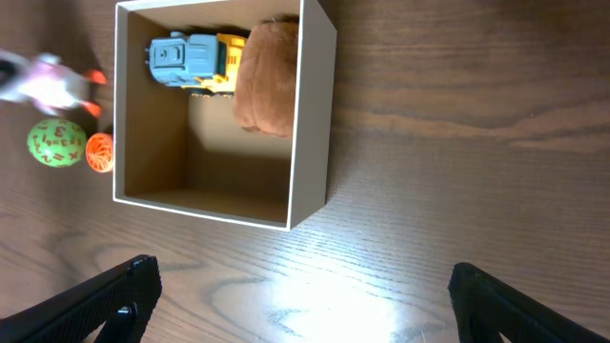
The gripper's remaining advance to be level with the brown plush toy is 18.8 centimeters.
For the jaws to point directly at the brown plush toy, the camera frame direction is up.
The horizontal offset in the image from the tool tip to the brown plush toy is 3.2 centimeters to the left.
